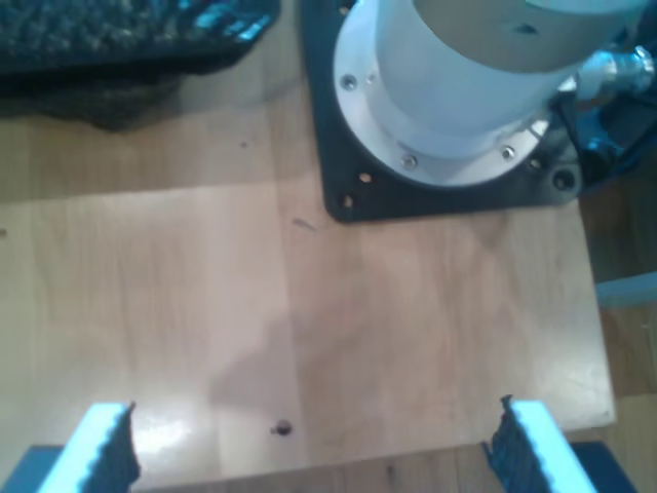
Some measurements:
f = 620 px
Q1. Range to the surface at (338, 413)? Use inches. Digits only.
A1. 13

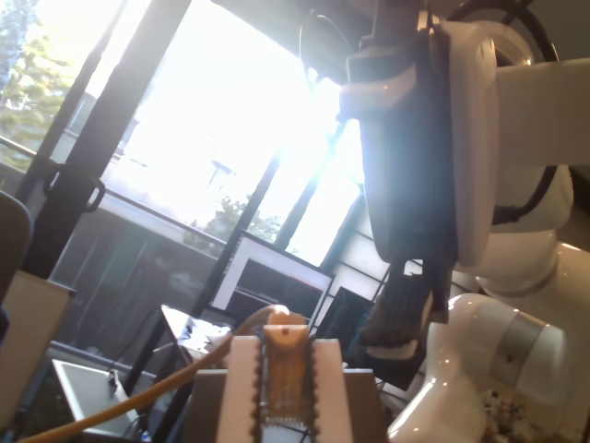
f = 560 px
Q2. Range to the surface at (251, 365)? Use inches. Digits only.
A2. 5

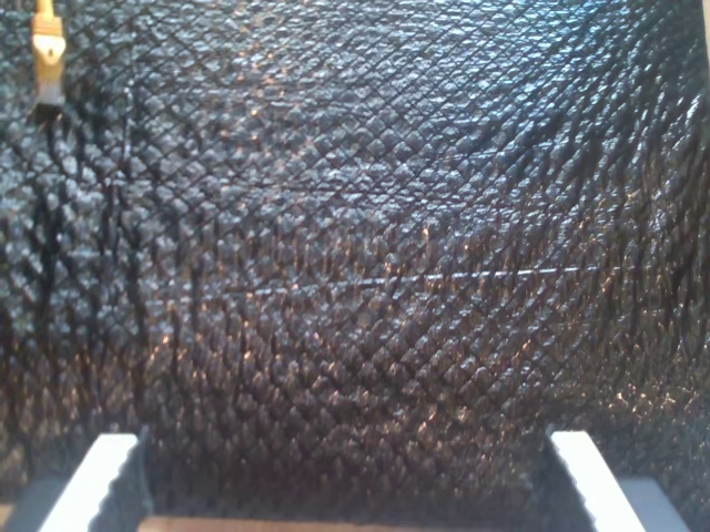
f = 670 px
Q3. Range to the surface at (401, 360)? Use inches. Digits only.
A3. 11

